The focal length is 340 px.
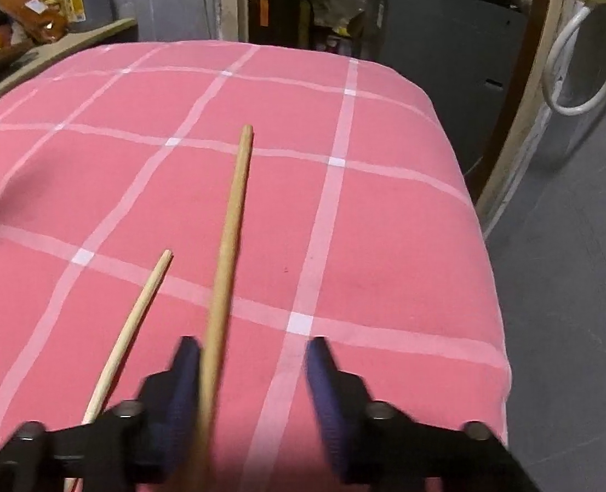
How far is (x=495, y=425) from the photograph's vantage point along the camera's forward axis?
11.2cm

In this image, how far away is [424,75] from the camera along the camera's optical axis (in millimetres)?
931

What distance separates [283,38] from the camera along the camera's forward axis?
4.214 feet

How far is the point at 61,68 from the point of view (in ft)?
1.004

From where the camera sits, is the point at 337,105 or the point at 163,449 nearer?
the point at 163,449

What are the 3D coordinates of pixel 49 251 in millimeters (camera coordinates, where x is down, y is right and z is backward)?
(2, -132, -140)

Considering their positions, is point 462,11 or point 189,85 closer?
point 189,85

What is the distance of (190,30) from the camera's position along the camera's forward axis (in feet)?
2.045

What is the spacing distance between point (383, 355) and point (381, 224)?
71mm

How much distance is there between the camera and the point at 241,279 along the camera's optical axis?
0.475ft

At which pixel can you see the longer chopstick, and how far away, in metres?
[227,243], 0.153 metres

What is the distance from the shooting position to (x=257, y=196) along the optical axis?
177mm

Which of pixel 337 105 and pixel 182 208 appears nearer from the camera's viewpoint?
pixel 182 208

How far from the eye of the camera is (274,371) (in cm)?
12.0

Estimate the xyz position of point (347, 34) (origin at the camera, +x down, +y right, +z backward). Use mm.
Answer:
(-1079, 267, -1480)

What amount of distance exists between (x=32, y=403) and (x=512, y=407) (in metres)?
0.899

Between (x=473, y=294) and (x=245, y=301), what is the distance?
11.2cm

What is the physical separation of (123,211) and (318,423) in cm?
14.3
